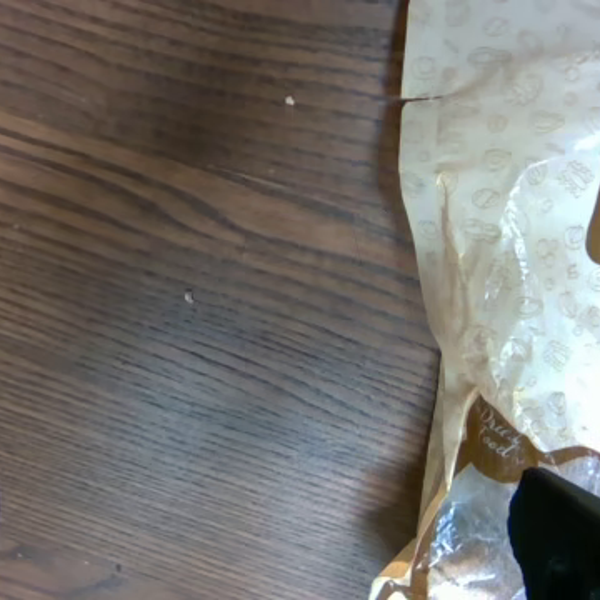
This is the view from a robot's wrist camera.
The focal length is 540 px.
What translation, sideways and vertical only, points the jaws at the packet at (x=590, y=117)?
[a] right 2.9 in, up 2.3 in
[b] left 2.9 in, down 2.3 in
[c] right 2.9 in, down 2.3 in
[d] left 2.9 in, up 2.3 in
a
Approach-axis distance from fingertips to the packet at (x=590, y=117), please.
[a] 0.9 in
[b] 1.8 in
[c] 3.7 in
b
